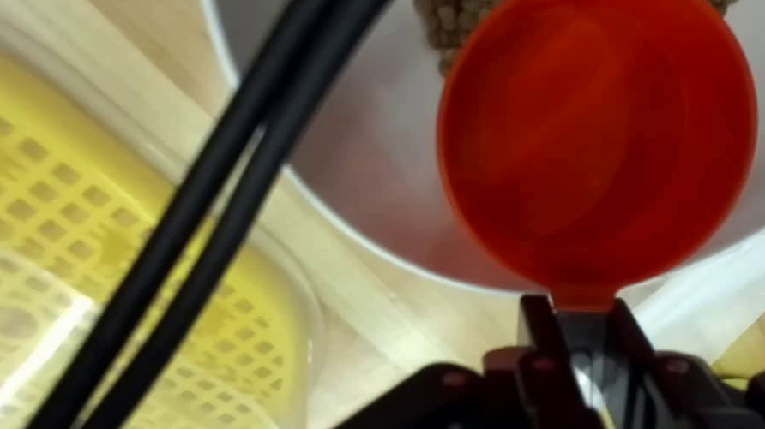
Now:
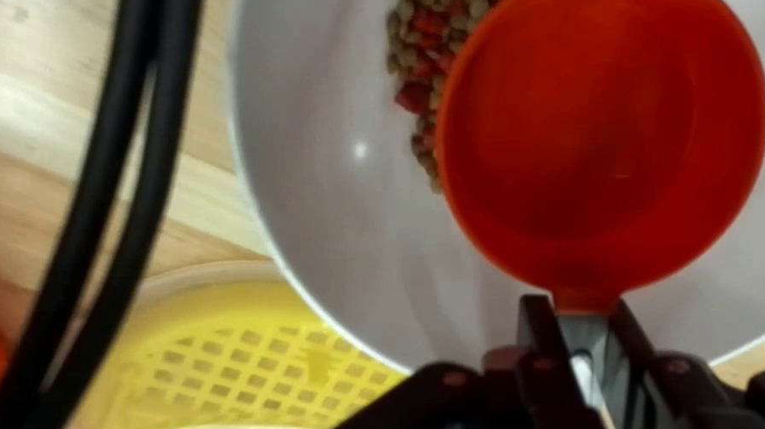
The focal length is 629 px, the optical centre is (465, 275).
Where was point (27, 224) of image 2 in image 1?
out of view
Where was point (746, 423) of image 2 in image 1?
on the gripper
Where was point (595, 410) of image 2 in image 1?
on the gripper
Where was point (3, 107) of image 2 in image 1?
out of view
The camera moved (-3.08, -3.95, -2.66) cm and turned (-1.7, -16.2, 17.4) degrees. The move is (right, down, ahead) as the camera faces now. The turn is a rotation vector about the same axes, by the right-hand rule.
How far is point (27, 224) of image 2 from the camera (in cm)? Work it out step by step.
Match in image 1: out of view, so can't triangulate
Estimated depth ≈ 21.3 cm
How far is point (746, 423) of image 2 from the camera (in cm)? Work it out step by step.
Match in image 1: it moves with the camera, so can't triangulate
Estimated depth ≈ 10.1 cm
